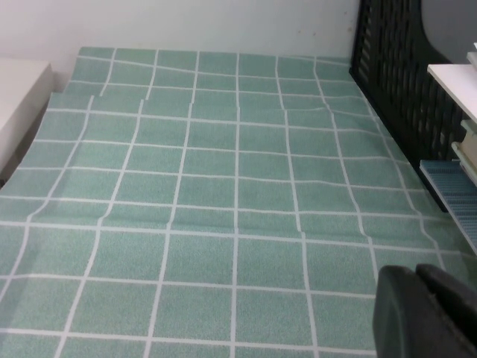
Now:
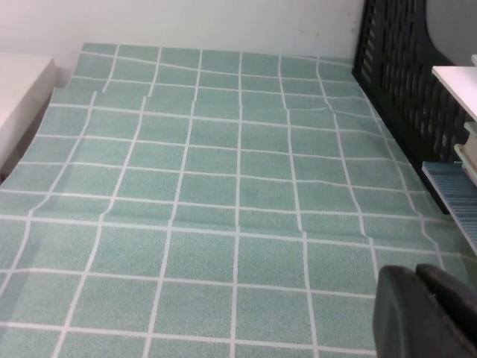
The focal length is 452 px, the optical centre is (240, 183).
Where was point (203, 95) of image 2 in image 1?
[200, 97]
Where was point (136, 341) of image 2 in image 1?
[136, 345]
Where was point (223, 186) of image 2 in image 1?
[221, 188]
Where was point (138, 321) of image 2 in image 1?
[137, 325]
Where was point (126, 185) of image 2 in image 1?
[124, 188]
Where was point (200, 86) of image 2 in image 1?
[197, 88]
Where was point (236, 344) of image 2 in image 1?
[236, 347]
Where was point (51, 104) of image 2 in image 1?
[48, 109]
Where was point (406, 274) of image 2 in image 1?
on the gripper
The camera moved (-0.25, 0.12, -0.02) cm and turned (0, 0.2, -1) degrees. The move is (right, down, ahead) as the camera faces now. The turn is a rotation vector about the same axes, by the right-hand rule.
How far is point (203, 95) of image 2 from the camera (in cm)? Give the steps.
Same point in image 1: (200, 97)
Lens distortion: small
Corrected for the turn = (200, 97) rotated by (0, -0.2, 1) degrees = (200, 96)
Parallax in x = 200 - 203 = -3 px, too small to triangulate
Depth by eye ≈ 51.3 cm
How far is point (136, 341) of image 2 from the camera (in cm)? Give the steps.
Same point in image 1: (136, 345)
Lens distortion: small
Corrected for the turn = (136, 345) rotated by (0, -0.2, 1) degrees = (132, 343)
Parallax in x = 132 - 136 = -4 px, too small to triangulate
Depth by eye ≈ 26.7 cm
